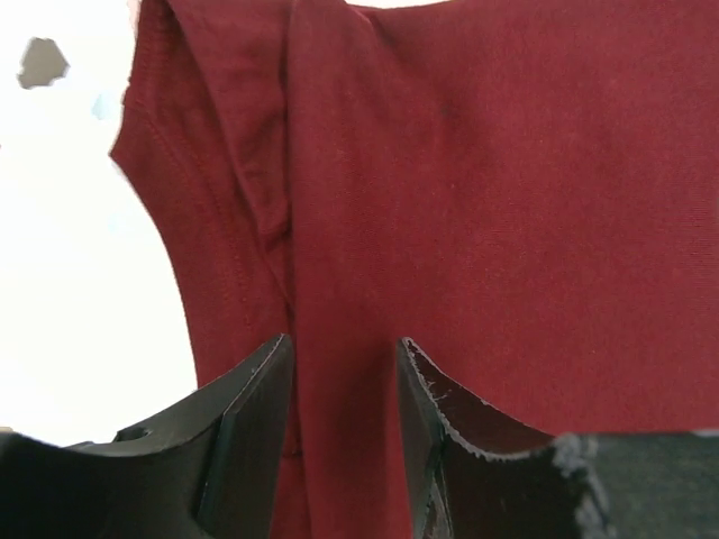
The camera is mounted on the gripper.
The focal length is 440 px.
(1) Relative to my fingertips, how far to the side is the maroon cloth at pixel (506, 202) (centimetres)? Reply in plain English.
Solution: Taken left-right from the claw, the maroon cloth at pixel (506, 202) is located 5.9cm to the right.
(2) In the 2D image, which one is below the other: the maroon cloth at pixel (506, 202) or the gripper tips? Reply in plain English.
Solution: The gripper tips appear below the maroon cloth at pixel (506, 202) in the 2D image.
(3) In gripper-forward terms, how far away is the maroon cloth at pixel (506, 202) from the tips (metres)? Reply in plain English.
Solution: The along-axis distance from the fingertips to the maroon cloth at pixel (506, 202) works out to 0.043m.
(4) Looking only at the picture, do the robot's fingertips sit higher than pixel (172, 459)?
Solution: Yes.
